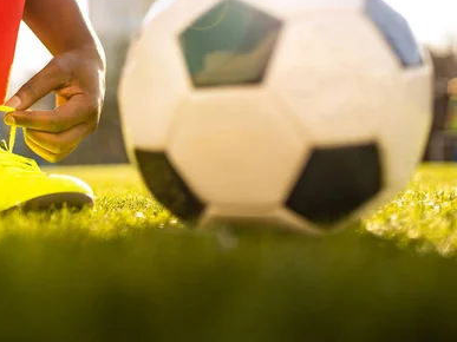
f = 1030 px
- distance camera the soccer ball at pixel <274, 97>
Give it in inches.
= 30.8
